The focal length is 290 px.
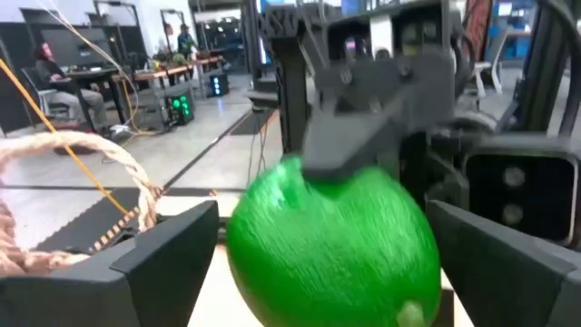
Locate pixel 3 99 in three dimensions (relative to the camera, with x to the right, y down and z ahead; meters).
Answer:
(-4.079, -0.942, 4.099)

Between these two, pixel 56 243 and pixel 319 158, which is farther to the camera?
pixel 56 243

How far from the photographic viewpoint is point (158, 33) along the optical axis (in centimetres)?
478.1

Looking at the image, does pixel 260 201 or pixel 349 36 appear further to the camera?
pixel 349 36

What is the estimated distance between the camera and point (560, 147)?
0.13 meters

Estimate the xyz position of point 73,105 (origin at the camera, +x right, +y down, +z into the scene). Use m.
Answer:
(-2.881, -0.793, 3.809)

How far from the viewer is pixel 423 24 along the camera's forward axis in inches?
5.35

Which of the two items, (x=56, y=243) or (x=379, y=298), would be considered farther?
(x=56, y=243)

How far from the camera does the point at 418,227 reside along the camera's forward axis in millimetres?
85

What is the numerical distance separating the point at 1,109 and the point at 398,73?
19.057 ft

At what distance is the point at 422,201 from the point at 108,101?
5.17 meters

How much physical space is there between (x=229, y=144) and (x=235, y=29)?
2.89 m

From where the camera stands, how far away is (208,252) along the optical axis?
0.326ft

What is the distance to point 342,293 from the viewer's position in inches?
3.08

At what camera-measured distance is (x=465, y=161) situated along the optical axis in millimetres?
147

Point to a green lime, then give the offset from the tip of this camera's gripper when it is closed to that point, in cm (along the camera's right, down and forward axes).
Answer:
[331, 245], offset (0.1, 0.3, -2.9)

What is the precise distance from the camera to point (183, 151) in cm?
363.4

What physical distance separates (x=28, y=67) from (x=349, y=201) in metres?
5.19
